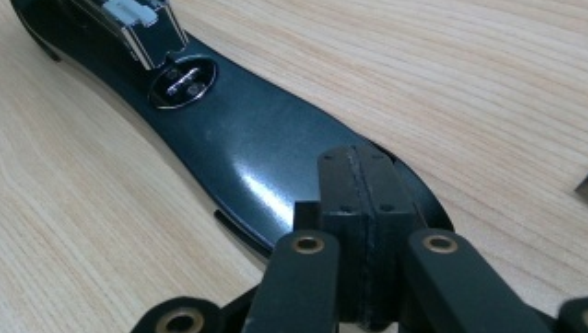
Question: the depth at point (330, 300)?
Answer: roughly 5.3 centimeters

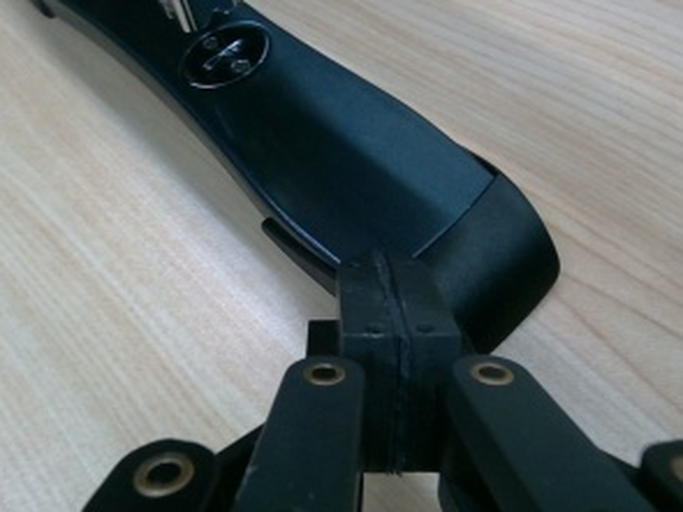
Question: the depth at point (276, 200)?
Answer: roughly 12.8 centimeters

